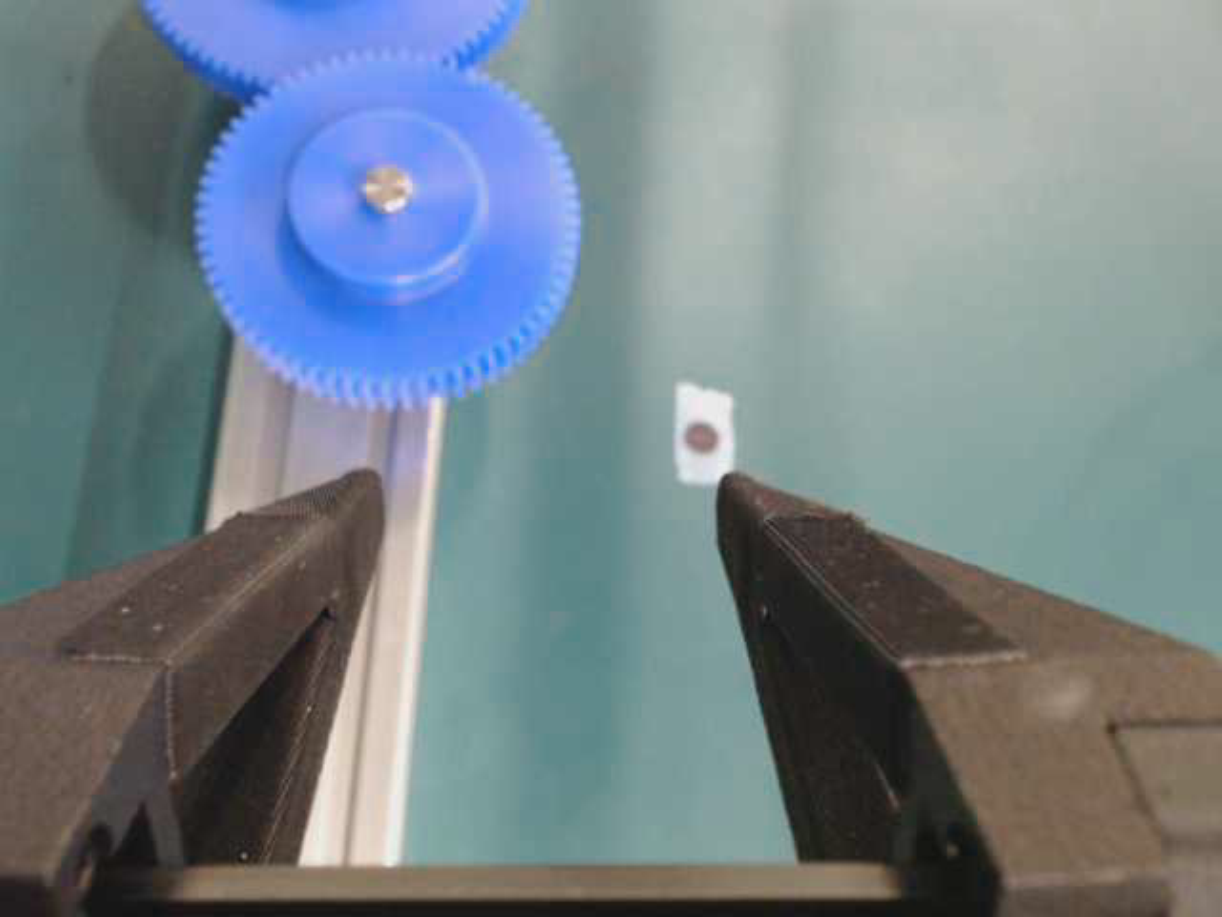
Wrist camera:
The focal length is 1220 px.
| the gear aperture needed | 9.9 centimeters |
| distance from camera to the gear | 30.7 centimeters |
